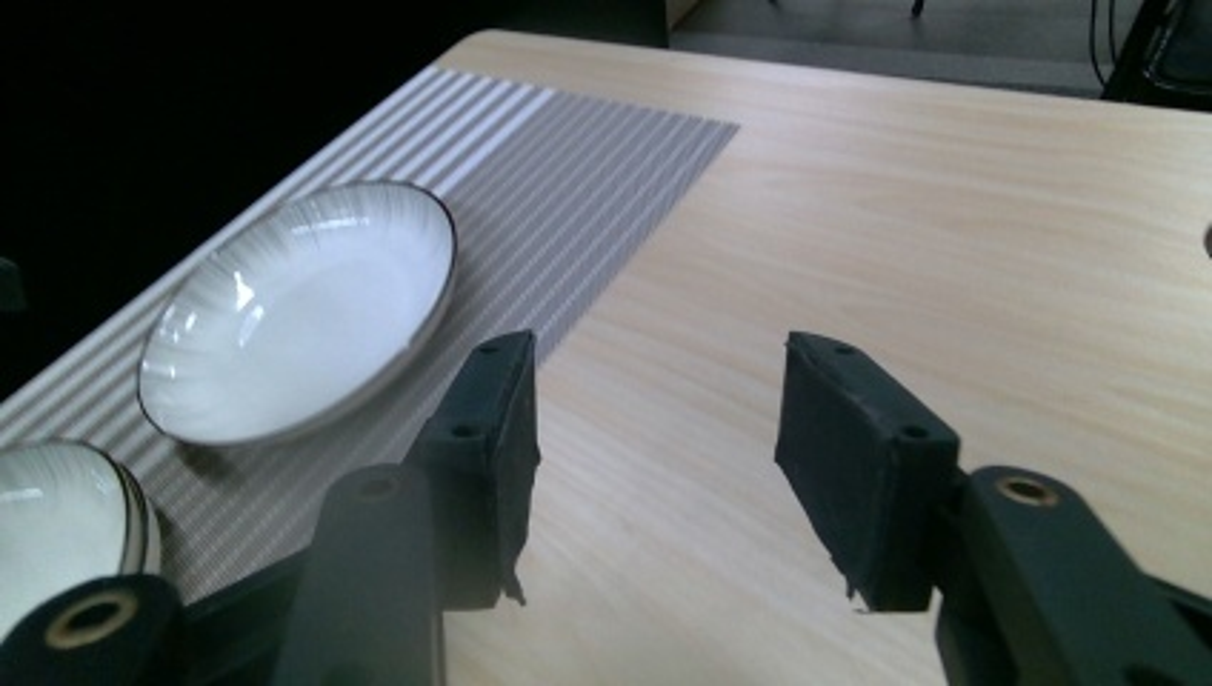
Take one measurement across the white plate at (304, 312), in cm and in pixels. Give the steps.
Real size ≈ 17.7 cm
Edges: (157, 424), (445, 208)
Apparent size = √((445 - 157)² + (424 - 208)²) = 360 px
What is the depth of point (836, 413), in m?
0.08
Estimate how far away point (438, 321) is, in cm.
30.1
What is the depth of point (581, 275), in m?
0.33
